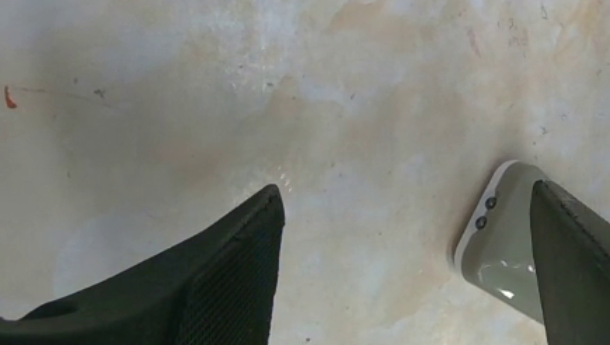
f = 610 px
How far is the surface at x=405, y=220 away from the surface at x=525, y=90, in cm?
7.1 cm.
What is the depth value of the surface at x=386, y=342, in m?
0.216 m.
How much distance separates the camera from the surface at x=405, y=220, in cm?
20.8 cm.
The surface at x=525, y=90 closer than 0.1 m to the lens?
No.
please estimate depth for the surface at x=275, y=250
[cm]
14.0 cm.
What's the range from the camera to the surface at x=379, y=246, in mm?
204 mm.
